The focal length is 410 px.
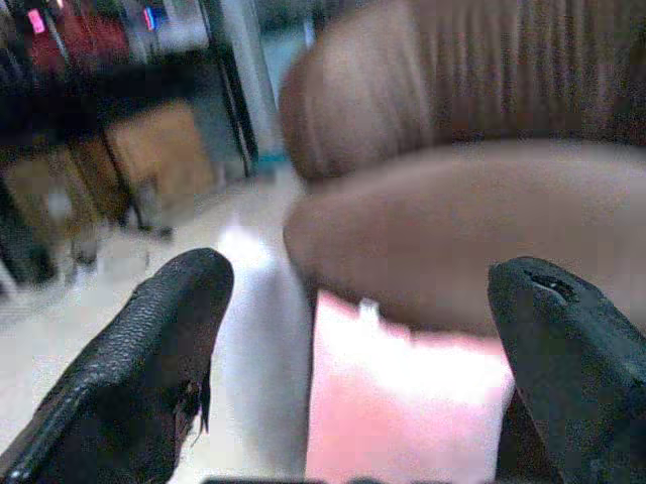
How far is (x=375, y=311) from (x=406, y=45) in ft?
1.951

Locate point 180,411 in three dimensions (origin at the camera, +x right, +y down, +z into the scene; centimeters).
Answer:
(-2.6, 3.0, 7.2)

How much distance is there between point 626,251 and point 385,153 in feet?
1.668

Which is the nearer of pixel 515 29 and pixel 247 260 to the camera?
pixel 247 260

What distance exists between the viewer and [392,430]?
1.447 ft

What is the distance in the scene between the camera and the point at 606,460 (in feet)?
0.208

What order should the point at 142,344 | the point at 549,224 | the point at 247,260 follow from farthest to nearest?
the point at 247,260 → the point at 549,224 → the point at 142,344

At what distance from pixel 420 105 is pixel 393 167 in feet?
0.472

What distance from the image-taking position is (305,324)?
633 millimetres

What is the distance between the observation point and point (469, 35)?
81.8 cm

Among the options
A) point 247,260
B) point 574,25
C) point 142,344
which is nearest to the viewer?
point 142,344

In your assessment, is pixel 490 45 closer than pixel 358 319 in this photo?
No

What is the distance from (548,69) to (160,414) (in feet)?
2.965

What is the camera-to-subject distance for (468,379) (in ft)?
1.368

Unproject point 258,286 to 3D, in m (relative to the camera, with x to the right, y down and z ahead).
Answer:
(-0.096, 0.064, 0.586)

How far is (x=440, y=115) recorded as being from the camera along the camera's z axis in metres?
0.866

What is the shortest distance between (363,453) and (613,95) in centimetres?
73.2

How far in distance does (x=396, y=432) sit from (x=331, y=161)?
1.722 feet

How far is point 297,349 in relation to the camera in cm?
63.6

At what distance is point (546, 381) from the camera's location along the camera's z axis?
0.077m

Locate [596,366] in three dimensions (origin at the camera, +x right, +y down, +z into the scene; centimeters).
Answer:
(4.2, 1.9, 6.3)

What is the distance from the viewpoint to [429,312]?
491mm
